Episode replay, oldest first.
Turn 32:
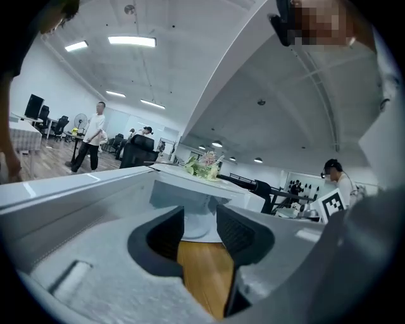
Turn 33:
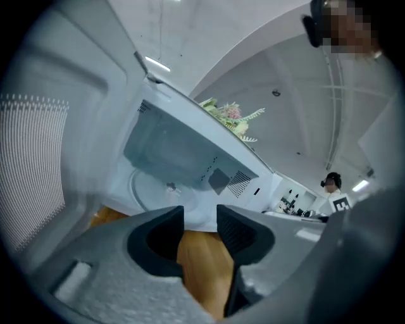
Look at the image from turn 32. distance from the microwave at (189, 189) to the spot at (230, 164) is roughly 21.3 feet
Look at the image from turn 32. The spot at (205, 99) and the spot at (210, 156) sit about 5.0 feet from each other.
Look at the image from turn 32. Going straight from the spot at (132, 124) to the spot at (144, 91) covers 5.5 feet.
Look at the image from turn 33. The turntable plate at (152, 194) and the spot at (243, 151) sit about 0.8 feet from each other.
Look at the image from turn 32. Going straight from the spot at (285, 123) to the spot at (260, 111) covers 3.1 feet.
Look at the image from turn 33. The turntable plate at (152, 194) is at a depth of 0.7 feet.
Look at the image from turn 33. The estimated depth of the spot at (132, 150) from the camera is 0.8 feet.
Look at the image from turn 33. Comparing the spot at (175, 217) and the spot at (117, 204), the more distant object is the spot at (117, 204).
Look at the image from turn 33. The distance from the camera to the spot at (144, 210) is 0.5 feet.
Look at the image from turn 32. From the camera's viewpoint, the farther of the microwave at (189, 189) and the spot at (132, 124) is the spot at (132, 124).
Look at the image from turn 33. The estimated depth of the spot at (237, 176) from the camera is 0.9 feet.
